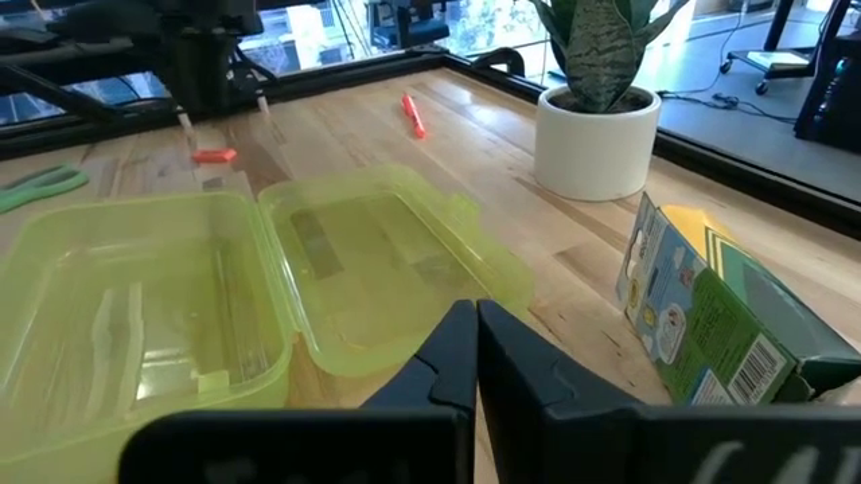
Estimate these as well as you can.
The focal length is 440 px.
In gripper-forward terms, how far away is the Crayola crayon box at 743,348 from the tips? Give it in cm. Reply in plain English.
The Crayola crayon box at 743,348 lies ahead of the gripper tips, along the gripper axis, by 4.2cm.
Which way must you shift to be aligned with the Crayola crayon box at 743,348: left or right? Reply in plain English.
In this image, the Crayola crayon box at 743,348 sits on the gripper's right.
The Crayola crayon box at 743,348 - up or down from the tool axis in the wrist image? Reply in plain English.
To be aimed dead at the Crayola crayon box at 743,348, I should move in my camera view down.
